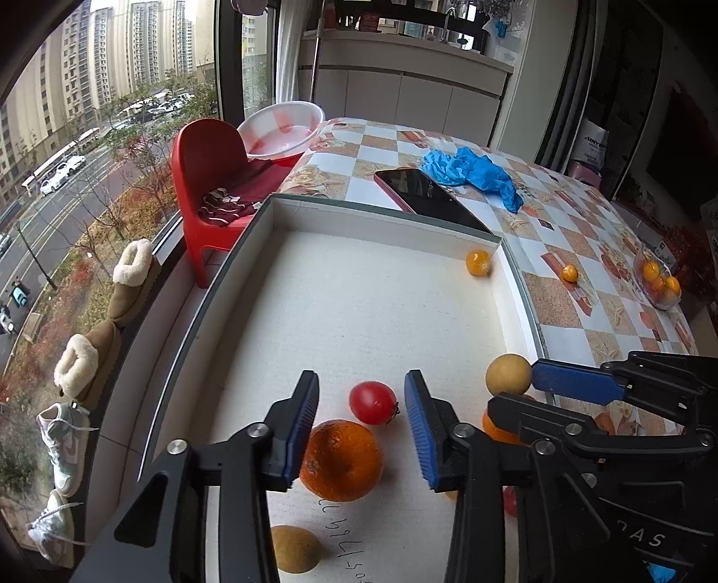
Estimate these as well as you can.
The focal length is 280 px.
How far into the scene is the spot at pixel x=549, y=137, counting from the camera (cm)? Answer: 109.4 centimetres.
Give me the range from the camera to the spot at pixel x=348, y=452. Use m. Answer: 0.102 metres.
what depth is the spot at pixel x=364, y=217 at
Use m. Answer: 0.225 metres.
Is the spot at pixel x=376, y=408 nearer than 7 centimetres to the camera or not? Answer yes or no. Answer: No.
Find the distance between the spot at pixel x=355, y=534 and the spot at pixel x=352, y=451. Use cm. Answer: 5.4 centimetres.
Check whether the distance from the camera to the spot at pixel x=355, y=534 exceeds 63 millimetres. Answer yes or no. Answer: Yes.
